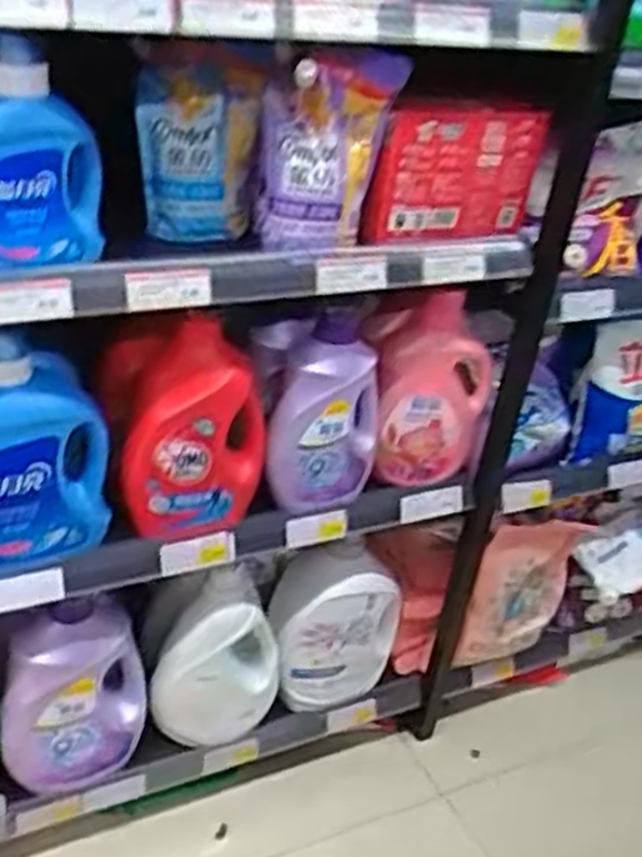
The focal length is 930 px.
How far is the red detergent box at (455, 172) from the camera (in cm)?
116.8
